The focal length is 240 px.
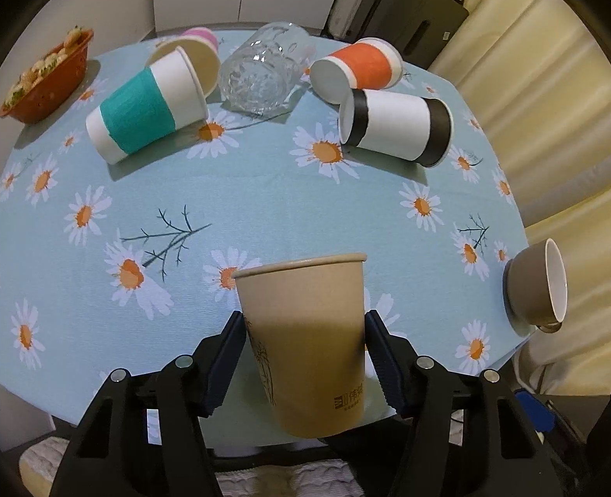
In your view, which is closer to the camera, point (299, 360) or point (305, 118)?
point (299, 360)

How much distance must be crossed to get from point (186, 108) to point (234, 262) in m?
0.12

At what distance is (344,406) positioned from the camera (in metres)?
0.09

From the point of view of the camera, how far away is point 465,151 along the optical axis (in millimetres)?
270

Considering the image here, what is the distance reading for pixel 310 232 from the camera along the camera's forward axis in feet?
0.57

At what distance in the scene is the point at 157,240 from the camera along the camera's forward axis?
14.6 cm

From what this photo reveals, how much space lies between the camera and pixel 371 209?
19.3cm

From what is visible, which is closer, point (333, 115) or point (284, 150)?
point (284, 150)

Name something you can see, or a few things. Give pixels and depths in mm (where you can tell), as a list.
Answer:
- brown mug (537, 283)
- orange cup (356, 69): 180 mm
- tan paper cup (306, 338): 90 mm
- teal-banded cup (146, 112): 122 mm
- daisy tablecloth (267, 197): 174 mm
- clear glass (263, 73)

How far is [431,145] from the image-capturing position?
17.4 cm

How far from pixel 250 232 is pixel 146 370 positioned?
4.80 inches

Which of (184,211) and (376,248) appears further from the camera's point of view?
(376,248)

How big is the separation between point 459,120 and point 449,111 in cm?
20.8

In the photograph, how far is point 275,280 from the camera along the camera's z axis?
0.09 metres

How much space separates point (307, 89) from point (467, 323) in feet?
0.97

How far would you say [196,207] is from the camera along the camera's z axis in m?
0.16

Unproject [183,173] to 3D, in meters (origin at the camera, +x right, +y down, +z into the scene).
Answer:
(-0.095, -0.059, 0.164)

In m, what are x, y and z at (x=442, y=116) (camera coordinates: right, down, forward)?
(0.119, -0.116, 0.160)
